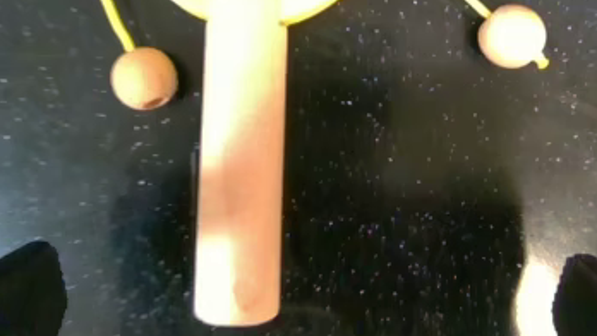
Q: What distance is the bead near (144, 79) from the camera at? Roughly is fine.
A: Roughly 11 cm from the viewpoint.
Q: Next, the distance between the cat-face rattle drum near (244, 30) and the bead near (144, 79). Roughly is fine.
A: That's roughly 2 cm.
